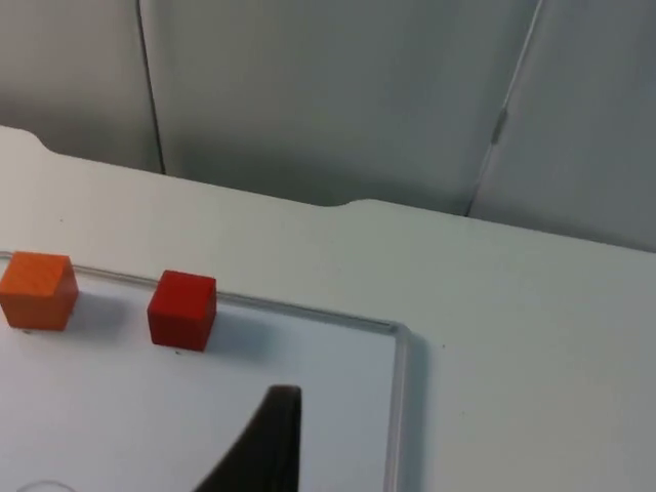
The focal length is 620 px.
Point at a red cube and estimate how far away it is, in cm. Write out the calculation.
Position in the image: (182, 302)
Opposite edges: (175, 346), (188, 274)
Size in pixels = √((188 − 175)² + (346 − 274)²) = 73 px
Real size ≈ 6.8 cm
Distance = focal length × real size ÷ size in pixels = 620 × 6.8 ÷ 73 = 57.8 cm
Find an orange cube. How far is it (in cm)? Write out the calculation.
Position in the image: (37, 284)
Opposite edges: (35, 329), (41, 254)
Size in pixels = √((41 − 35)² + (329 − 254)²) = 75 px
Real size ≈ 6.9 cm
Distance = focal length × real size ÷ size in pixels = 620 × 6.9 ÷ 75 = 57.0 cm
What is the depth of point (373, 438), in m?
0.538
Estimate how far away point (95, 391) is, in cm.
54.4
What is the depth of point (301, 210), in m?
0.725
